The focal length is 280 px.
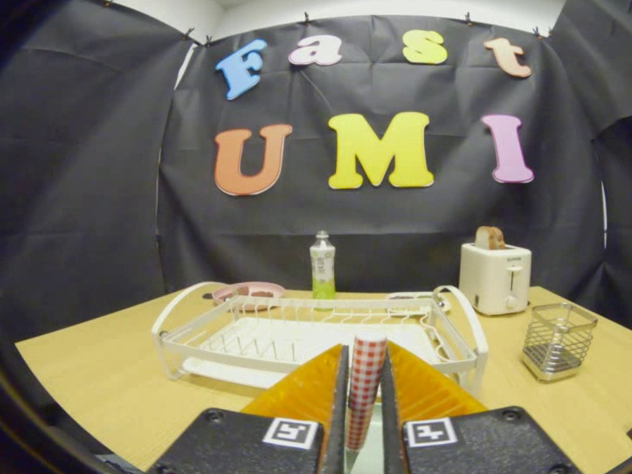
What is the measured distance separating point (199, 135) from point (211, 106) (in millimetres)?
156

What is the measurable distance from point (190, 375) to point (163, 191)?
96.4 cm

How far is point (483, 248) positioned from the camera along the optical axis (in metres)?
0.596

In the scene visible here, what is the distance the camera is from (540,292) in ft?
2.020

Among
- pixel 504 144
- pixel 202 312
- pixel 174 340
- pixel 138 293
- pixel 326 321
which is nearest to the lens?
pixel 174 340

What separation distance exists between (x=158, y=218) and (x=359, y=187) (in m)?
0.838

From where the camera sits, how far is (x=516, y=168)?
2.397 ft

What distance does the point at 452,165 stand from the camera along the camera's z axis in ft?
2.645

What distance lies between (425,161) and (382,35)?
0.715 metres

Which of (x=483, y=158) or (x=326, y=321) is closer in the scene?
(x=326, y=321)

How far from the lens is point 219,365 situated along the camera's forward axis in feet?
1.053

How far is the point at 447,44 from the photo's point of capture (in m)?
0.786

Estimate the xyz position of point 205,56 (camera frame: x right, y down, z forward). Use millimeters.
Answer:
(-620, -1020, 1021)

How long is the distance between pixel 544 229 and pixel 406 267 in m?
0.515

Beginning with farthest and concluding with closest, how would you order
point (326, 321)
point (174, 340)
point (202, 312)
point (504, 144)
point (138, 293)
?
point (138, 293) > point (504, 144) > point (202, 312) > point (326, 321) > point (174, 340)

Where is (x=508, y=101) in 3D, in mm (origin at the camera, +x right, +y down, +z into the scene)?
(679, -590, 724)

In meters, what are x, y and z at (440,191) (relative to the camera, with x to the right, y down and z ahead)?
(0.395, -0.171, 0.818)

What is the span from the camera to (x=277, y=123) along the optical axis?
3.131ft

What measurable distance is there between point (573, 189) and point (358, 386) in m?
1.061

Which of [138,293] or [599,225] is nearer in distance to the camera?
[599,225]

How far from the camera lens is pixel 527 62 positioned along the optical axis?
0.666 meters

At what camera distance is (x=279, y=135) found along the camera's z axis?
3.128 feet

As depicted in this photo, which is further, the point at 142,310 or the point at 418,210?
the point at 418,210
